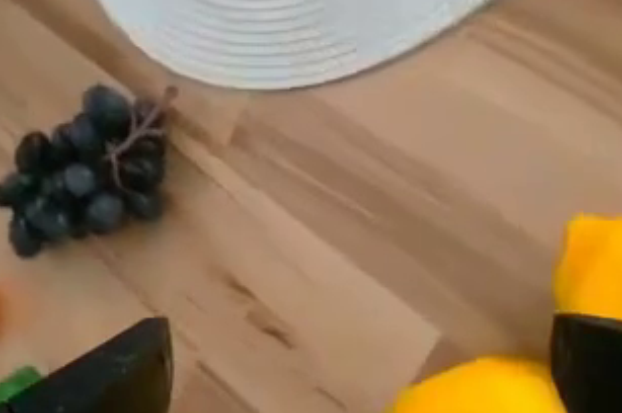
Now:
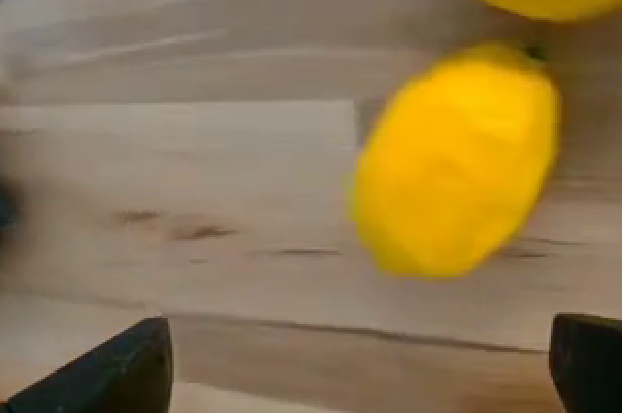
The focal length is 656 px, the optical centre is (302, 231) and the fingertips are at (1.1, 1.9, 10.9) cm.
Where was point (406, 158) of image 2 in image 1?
[451, 404]
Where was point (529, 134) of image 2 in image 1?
out of view
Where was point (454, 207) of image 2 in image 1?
out of view
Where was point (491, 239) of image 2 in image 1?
out of view
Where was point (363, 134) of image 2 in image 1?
[433, 366]
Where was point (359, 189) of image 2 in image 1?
[406, 400]
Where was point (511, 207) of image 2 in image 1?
out of view
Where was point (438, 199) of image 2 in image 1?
out of view
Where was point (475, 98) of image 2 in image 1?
[521, 401]
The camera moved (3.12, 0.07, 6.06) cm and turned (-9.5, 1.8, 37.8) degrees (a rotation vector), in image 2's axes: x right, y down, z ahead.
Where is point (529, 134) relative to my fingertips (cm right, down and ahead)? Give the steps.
Match in image 1: out of view, so can't triangulate
Depth ≈ 15.3 cm
Right of the camera = (x - centre x) * depth / focal length = (529 - 302) * 15.3 / 656 = 5.3 cm
Down from the camera = (y - centre y) * depth / focal length = (134 - 231) * 15.3 / 656 = -2.3 cm
Offset = (right, down, depth) - fingertips = (5.3, -2.3, 15.3) - (1.1, 1.9, 10.9) = (4.2, -4.2, 4.4) cm
Would the fingertips close on that exact spot? no
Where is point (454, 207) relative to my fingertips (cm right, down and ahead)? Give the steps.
Match in image 1: out of view, so can't triangulate
Depth ≈ 16.1 cm
Right of the camera = (x - centre x) * depth / focal length = (454 - 302) * 16.1 / 656 = 3.7 cm
Down from the camera = (y - centre y) * depth / focal length = (207 - 231) * 16.1 / 656 = -0.6 cm
Offset = (right, down, depth) - fingertips = (3.7, -0.6, 16.1) - (1.1, 1.9, 10.9) = (2.6, -2.5, 5.2) cm
Would the fingertips close on that exact spot? no
